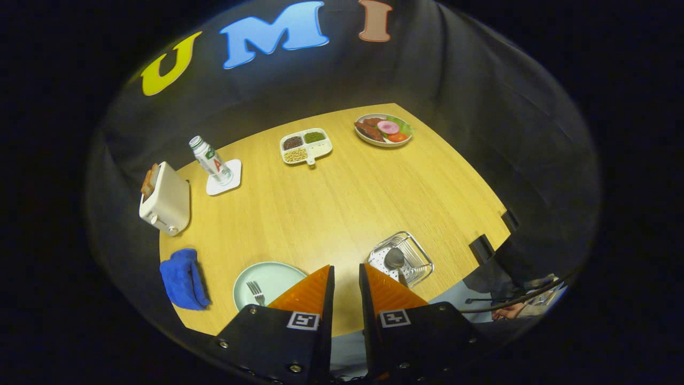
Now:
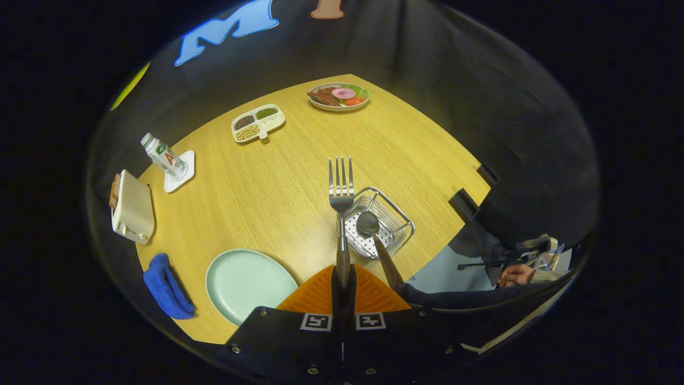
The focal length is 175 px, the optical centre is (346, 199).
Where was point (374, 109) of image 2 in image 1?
[415, 147]
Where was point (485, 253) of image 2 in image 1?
[495, 289]
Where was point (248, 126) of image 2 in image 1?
[296, 149]
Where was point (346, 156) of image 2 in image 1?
[385, 194]
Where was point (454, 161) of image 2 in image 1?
[481, 206]
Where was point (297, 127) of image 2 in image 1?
[342, 158]
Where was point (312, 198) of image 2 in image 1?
[349, 229]
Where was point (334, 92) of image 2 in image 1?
[379, 124]
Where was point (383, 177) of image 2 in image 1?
[415, 217]
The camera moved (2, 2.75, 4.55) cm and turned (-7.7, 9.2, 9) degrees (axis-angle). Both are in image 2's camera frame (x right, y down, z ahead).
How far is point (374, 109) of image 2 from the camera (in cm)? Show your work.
Same point in image 1: (415, 147)
Lens distortion: too large to triangulate
Estimated depth ~ 49.8 cm
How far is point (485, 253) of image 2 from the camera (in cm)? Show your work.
Same point in image 1: (495, 289)
Lens distortion: too large to triangulate
Estimated depth ~ 105.6 cm
